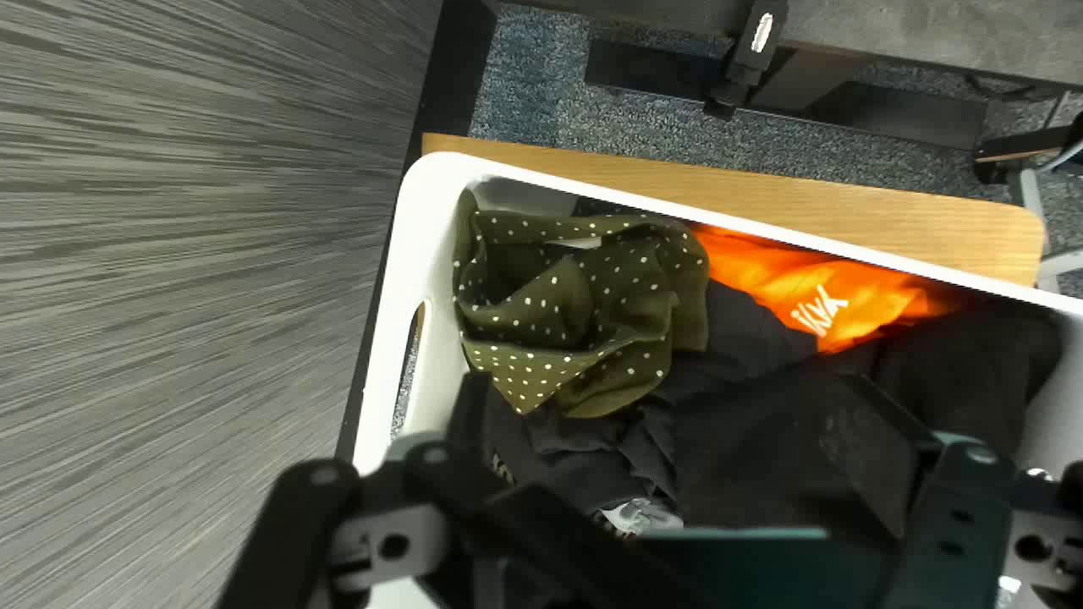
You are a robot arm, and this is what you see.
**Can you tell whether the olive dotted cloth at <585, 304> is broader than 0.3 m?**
No.

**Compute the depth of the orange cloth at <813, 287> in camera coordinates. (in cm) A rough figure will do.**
Estimated at 40 cm.

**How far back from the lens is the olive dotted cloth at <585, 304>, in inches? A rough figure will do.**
Maybe 16 in.

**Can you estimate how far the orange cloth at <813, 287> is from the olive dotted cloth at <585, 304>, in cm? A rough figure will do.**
Around 15 cm, point to point.

